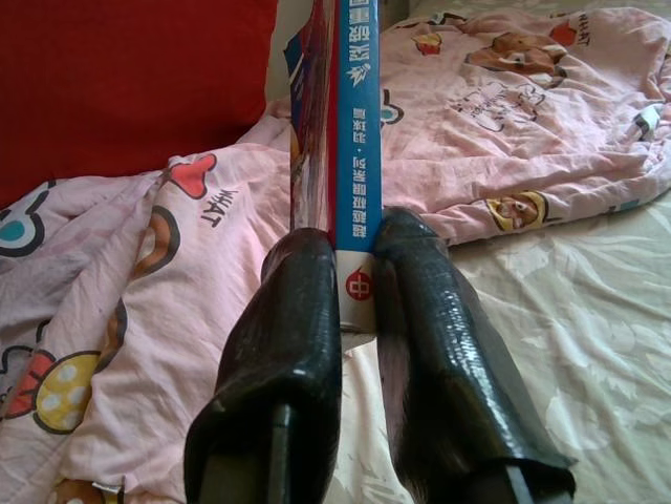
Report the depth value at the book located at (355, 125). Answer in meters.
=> 0.097m
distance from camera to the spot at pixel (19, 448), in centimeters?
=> 35.6cm
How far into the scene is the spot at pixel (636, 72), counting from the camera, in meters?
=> 0.726m
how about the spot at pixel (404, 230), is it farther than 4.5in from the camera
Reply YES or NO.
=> NO
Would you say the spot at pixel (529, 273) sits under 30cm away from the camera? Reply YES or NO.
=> NO
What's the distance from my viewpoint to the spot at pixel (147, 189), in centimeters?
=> 55.1cm
